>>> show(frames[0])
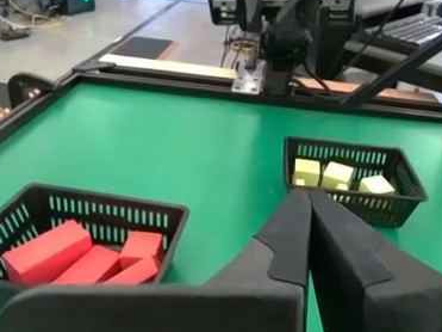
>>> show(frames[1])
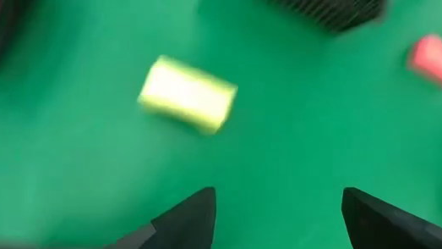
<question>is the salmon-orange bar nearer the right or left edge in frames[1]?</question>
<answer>Right</answer>
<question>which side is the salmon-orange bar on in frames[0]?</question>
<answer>Left</answer>
